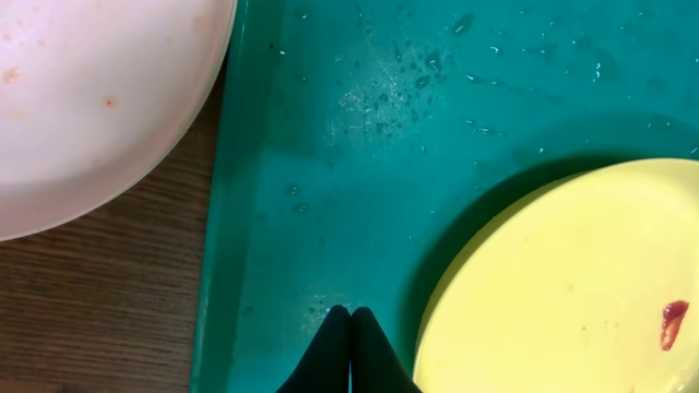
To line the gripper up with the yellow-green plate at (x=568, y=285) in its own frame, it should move 10.3 centimeters right and 3.8 centimeters down.
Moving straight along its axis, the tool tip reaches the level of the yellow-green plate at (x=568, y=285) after 6.0 centimeters.
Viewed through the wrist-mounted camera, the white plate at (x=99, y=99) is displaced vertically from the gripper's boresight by 4.9 centimeters up.
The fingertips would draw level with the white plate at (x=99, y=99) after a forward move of 5.2 centimeters.
